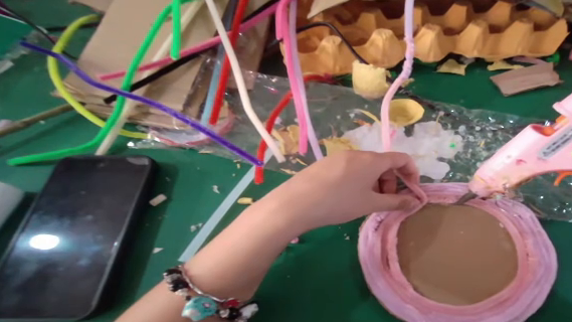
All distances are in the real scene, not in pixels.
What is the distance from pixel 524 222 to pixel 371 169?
133mm

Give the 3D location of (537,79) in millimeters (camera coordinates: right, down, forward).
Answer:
(262, -116, 300)

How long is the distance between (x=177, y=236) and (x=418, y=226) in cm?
18.7

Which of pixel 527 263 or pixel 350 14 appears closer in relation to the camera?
pixel 527 263

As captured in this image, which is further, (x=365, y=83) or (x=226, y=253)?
(x=365, y=83)

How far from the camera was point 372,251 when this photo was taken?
0.703 feet

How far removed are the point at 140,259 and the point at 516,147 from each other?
0.283 meters

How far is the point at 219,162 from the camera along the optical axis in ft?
1.009

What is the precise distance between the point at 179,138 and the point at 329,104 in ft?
0.470

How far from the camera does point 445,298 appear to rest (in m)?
0.181

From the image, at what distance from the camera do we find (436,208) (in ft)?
0.757

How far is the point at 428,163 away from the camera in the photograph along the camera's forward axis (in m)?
0.262

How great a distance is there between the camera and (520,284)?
17.5 cm

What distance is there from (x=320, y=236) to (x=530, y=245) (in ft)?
0.521

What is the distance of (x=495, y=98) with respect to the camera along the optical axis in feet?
0.984

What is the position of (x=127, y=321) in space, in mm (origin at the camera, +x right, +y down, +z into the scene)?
(-79, 110, 173)

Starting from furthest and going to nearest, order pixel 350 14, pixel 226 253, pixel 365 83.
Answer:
pixel 350 14
pixel 365 83
pixel 226 253

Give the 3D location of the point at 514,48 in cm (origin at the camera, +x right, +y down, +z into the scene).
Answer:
(23.7, -15.8, 31.1)

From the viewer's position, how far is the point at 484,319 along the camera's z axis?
16.6cm

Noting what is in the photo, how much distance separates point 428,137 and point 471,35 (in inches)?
5.88

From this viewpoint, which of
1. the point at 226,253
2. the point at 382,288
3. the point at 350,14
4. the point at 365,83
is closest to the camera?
the point at 226,253

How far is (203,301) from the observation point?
164 mm
